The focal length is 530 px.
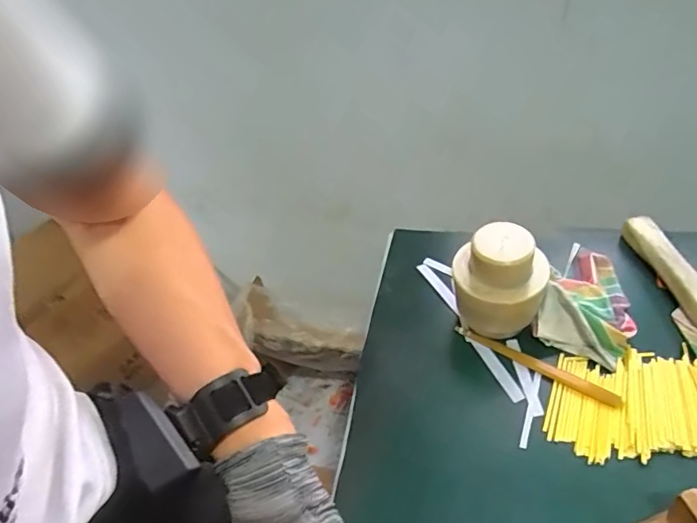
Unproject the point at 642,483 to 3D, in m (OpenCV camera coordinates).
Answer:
(0.294, 0.222, 0.468)

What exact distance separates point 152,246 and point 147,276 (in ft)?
0.06

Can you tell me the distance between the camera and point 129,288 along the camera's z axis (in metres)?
0.38

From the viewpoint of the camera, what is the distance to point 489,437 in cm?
53.8

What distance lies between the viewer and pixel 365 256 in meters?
1.48

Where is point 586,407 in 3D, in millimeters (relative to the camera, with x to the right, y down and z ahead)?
(263, 162, 536)

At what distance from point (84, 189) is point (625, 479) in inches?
20.50

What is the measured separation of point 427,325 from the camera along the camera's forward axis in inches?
25.75

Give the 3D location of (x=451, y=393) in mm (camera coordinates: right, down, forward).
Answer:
(119, 153, 587)

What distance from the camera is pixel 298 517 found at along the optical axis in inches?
12.80

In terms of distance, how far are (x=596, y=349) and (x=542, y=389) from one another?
0.08 meters

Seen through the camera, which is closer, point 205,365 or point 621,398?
point 205,365

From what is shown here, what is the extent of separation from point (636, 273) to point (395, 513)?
465 millimetres

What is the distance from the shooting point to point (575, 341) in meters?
0.59

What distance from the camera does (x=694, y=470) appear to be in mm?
467

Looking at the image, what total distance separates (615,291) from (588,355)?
0.380 ft

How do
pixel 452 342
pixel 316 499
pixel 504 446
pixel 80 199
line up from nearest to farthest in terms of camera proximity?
pixel 316 499 < pixel 80 199 < pixel 504 446 < pixel 452 342

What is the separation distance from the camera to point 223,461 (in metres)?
0.35

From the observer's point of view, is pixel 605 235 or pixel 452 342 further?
pixel 605 235

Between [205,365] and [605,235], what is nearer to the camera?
[205,365]

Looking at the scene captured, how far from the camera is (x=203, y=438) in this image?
0.35m

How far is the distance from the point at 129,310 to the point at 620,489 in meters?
0.46

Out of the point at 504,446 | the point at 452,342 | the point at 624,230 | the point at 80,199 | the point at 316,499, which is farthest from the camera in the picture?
the point at 624,230
